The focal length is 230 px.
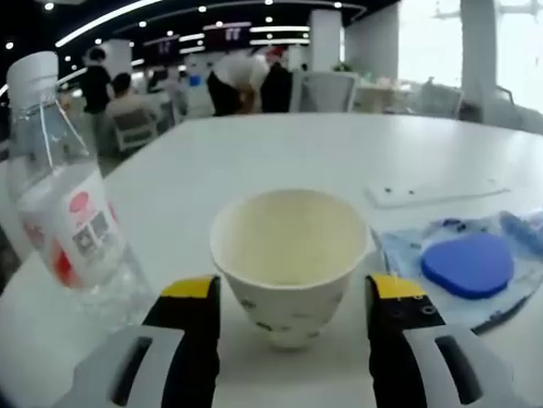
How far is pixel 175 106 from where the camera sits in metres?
2.665

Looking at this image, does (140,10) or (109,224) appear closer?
(109,224)

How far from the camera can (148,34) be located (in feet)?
12.677

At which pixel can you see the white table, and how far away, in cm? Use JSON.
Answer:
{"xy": [292, 153], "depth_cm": 40.7}

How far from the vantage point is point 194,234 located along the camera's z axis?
224mm

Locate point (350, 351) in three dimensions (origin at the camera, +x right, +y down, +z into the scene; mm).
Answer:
(45, 92, 114)

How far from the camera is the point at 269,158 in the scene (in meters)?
0.387

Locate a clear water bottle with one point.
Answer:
(69,218)

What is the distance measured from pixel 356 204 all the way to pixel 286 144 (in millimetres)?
244

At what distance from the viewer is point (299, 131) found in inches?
21.06

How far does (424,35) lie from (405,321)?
4160mm

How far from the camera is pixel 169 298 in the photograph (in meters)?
0.086

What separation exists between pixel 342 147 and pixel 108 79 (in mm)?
3151

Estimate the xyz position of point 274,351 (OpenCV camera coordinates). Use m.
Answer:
(0.000, 0.090, 0.120)

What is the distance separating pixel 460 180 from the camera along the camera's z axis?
0.280 metres

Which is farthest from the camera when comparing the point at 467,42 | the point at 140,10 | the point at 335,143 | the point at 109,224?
the point at 140,10

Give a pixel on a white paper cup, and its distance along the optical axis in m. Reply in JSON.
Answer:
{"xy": [290, 251], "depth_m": 0.127}

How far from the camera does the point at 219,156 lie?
41.1 cm

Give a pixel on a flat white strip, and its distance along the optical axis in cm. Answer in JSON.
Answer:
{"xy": [436, 191], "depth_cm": 26.0}

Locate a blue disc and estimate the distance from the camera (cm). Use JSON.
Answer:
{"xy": [467, 264], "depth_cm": 13.6}

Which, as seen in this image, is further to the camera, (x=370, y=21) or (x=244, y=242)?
(x=370, y=21)

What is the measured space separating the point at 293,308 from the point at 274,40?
5.875 m
